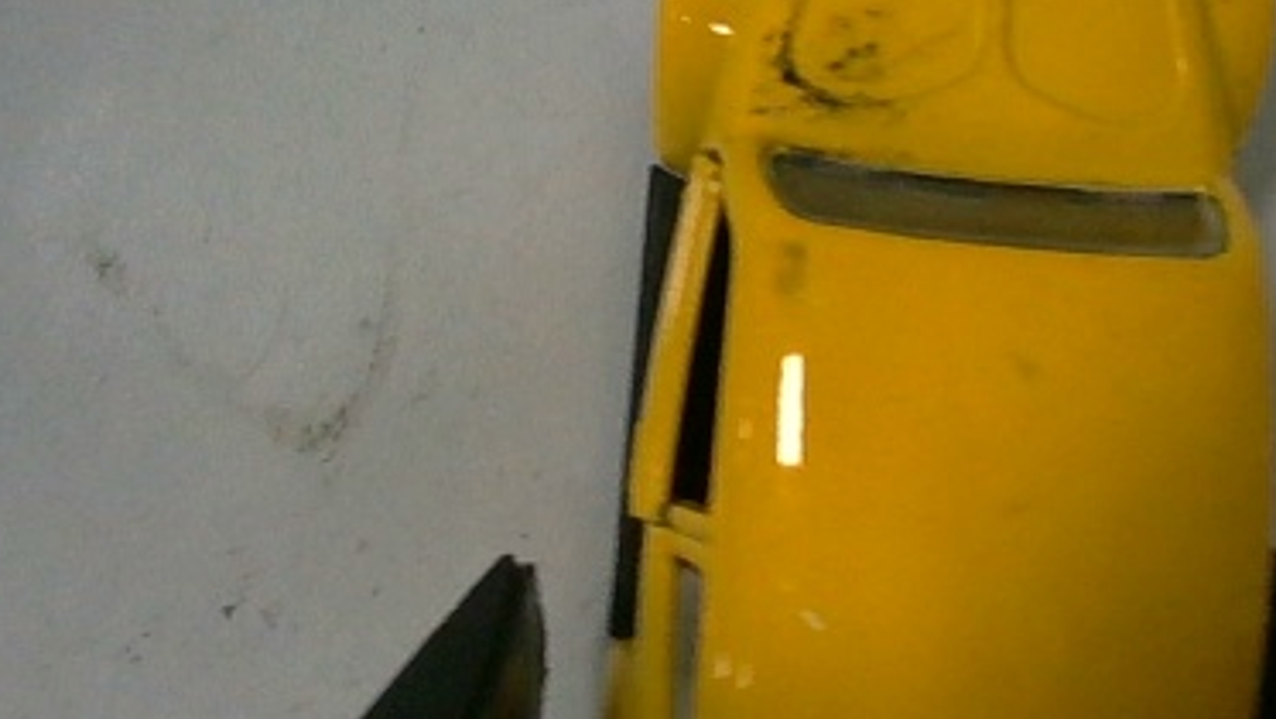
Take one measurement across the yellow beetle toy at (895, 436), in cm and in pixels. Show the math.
Real span ≈ 3.9 cm
Edge pixels: (636, 417), (1274, 465)
Span in pixels = √((1274 − 636)² + (465 − 417)²) = 640 px
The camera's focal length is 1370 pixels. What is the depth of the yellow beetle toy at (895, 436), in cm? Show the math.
Distance = focal length × real span / span in pixels = 1370 × 3.9 / 640 = 8.3 cm
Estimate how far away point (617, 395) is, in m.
0.121
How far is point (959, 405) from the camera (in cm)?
7.9
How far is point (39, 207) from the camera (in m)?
0.121
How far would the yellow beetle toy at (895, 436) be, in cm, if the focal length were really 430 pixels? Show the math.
Distance = focal length × real span / span in pixels = 430 × 3.9 / 640 = 2.6 cm
